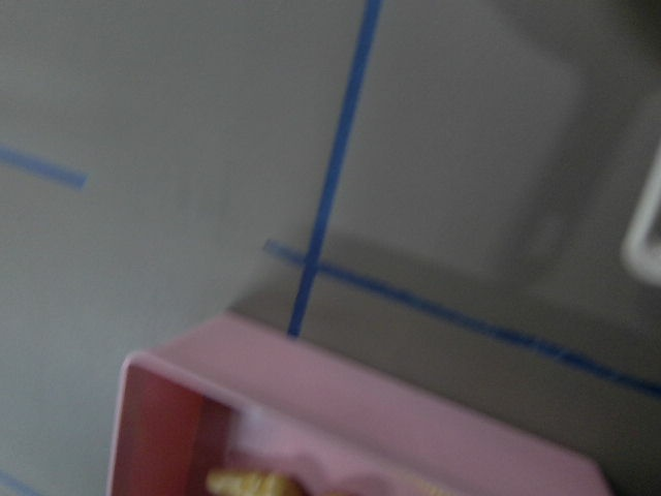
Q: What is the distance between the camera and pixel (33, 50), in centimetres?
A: 39.4 cm
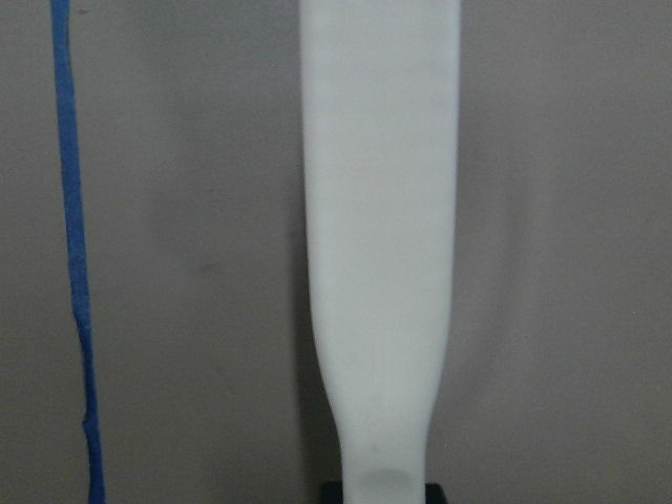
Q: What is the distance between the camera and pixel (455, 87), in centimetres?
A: 10.9 cm
